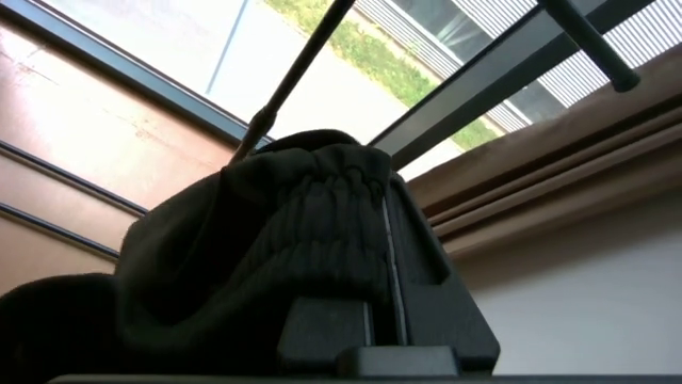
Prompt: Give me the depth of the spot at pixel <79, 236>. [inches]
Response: 40.7 inches

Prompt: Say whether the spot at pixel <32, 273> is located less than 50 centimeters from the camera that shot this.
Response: no

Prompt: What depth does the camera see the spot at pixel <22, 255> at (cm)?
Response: 93.4 centimeters

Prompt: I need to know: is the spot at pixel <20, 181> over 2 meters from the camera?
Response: no

